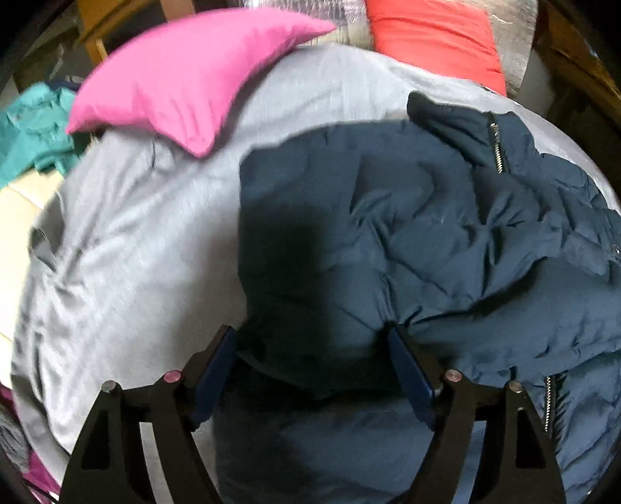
So which is further, the grey bed sheet at pixel (128, 233) or the navy quilted puffer jacket at pixel (446, 240)?
The grey bed sheet
How far away does the spot at pixel (147, 190) sit from the point where this was shot?
Roughly 0.247 metres
If I'm looking through this camera, how far away is the spot at pixel (438, 187)?
Roughly 0.132 metres
Is the spot at pixel (331, 469) or the spot at pixel (170, 349) the nearer one?
The spot at pixel (331, 469)
